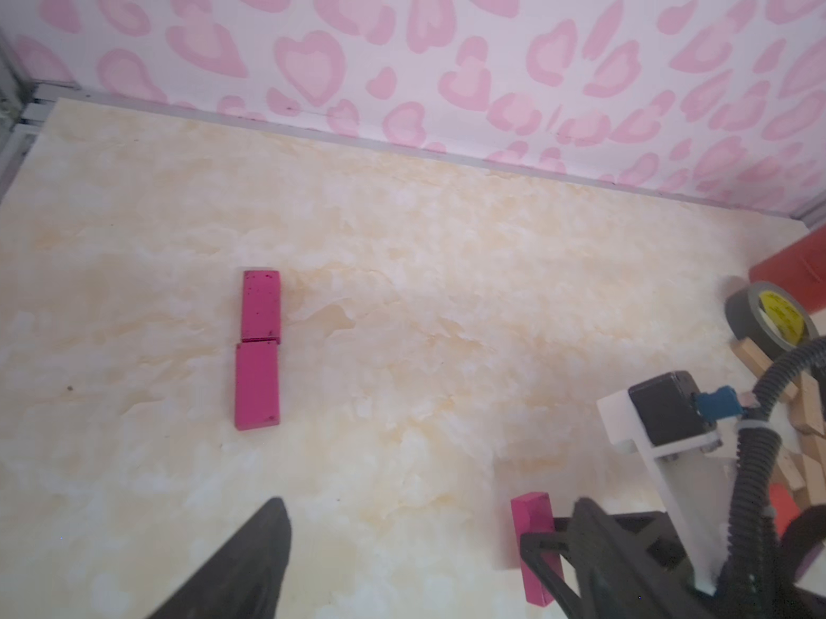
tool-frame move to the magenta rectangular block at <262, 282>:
left 142 mm, down 26 mm and forward 218 mm
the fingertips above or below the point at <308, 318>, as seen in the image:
below
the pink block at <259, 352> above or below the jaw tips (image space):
above
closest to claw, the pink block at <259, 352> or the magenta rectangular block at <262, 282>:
the pink block
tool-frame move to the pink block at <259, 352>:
left 132 mm, down 61 mm and forward 171 mm
